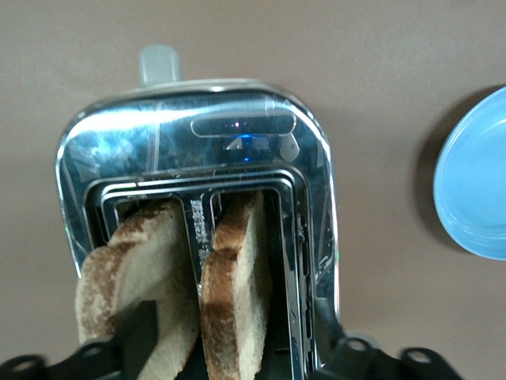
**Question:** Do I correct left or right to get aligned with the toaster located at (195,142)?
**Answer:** Left, no doubt.

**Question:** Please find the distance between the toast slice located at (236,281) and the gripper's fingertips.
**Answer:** I estimate 3 cm.

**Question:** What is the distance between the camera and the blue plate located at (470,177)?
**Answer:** Estimated at 34 cm.

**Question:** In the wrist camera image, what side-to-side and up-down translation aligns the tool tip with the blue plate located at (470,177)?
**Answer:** You'd go 25 cm to the right and 6 cm up.

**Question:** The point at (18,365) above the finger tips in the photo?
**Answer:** No.

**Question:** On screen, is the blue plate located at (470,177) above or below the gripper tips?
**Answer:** In the image, the blue plate located at (470,177) is above the gripper tips.

